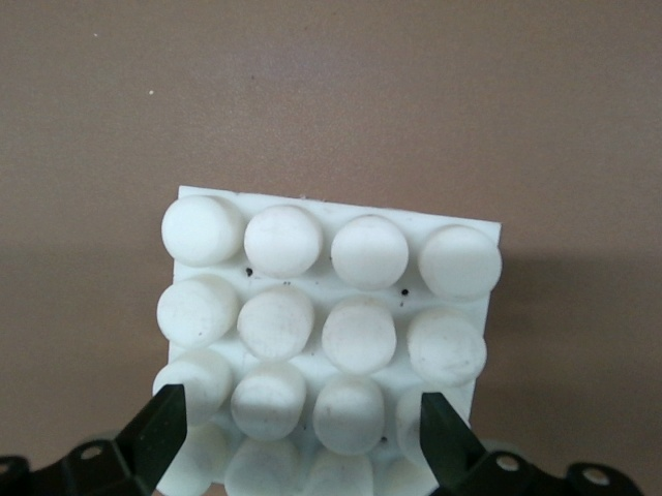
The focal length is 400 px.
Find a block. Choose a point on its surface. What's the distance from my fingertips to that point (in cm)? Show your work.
Where the fingertips would meet: at (307, 395), depth ≈ 16.4 cm
Block: at (311, 315), depth ≈ 14.9 cm
Forward = object depth - fingertip depth = 14.9 - 16.4 = -1.5 cm
Right of the fingertips ≈ 0.3 cm
Down from the fingertips ≈ -3.5 cm
Total distance = √(forward² + right² + down²) = √((-1.5)² + 0.3² + (-3.5)²) = 3.8 cm
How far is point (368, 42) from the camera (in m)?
0.154
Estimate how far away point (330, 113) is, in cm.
15.8
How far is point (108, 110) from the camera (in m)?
0.168
